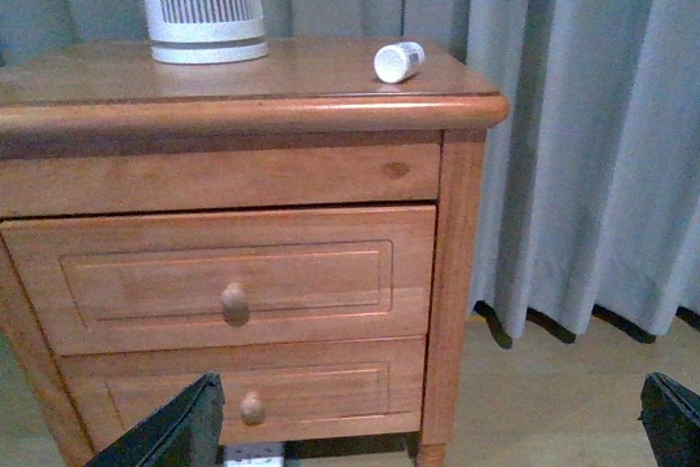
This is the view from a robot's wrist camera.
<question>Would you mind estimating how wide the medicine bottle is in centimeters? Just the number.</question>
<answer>3.0</answer>
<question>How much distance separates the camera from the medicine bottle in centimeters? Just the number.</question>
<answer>42.8</answer>
